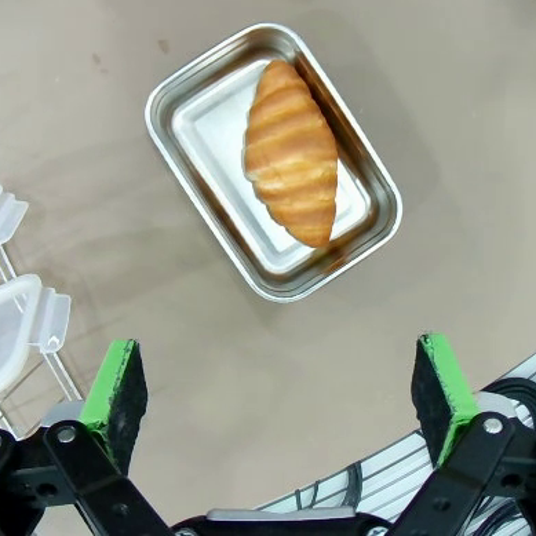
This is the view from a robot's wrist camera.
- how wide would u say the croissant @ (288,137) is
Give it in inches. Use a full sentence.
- Measured across, the croissant @ (288,137) comes to 2.7 inches.
